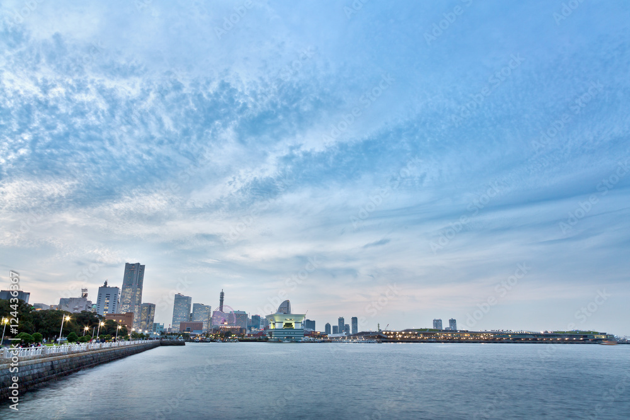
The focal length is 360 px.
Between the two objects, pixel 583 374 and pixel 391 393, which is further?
pixel 583 374

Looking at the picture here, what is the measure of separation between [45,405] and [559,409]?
159 feet

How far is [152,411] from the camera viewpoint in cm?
3128

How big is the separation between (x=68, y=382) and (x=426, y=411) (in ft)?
136

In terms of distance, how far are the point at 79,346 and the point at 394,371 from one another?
5671 centimetres

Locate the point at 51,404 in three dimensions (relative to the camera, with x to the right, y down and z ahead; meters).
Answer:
(-22.79, 16.87, 31.19)

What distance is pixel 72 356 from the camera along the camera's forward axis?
170 ft

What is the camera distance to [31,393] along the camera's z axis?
34656mm

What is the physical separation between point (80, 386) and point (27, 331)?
2032 inches

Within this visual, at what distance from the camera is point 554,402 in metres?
40.2

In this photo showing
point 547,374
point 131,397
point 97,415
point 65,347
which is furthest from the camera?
point 547,374

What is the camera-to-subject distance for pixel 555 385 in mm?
54094

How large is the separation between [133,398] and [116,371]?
27711mm

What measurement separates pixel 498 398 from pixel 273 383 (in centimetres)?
2936

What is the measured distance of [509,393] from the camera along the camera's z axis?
45406mm

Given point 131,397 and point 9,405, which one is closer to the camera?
point 9,405

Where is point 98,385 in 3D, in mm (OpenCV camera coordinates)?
(-25983, 21104, 43219)

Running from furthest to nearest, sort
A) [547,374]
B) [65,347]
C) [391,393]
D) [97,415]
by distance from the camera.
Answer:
[547,374] → [65,347] → [391,393] → [97,415]

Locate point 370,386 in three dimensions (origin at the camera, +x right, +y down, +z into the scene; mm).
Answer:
(7687, 24406, 49625)

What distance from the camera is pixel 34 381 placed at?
124ft

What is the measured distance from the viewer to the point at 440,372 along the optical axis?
70875 millimetres

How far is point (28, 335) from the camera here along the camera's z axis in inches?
1918

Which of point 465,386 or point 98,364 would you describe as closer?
point 465,386
